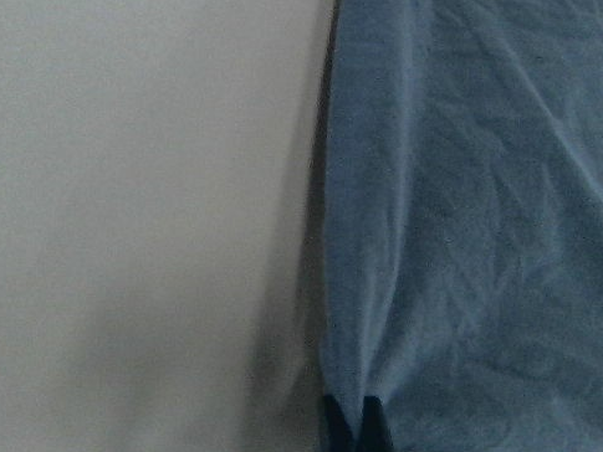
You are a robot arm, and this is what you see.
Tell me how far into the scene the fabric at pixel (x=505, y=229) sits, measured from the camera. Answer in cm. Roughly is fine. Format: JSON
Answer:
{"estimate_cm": 22}
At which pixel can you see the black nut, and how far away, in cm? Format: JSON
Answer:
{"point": null, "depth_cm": null}
